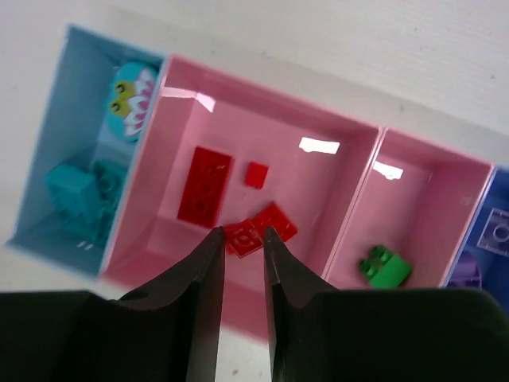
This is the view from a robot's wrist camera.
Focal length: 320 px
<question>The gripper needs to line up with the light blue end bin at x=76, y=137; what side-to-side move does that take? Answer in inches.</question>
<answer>5.6 to the left</answer>
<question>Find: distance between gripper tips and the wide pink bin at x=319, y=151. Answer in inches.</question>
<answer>5.8</answer>
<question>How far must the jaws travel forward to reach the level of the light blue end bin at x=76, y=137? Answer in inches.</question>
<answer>4.7</answer>
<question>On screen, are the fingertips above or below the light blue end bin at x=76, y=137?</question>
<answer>below</answer>
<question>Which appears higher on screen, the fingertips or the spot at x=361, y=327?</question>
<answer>the fingertips</answer>
